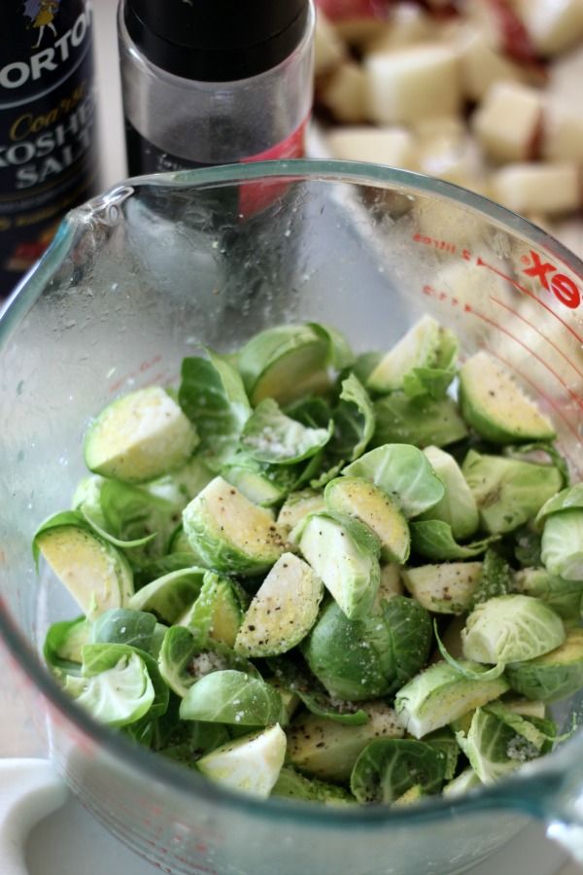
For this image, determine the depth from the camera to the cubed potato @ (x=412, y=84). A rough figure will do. approximately 53 cm
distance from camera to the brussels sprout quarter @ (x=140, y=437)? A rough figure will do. approximately 41 cm
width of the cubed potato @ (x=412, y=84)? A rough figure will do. approximately 2 cm
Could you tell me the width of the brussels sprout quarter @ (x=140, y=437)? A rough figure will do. approximately 3 cm
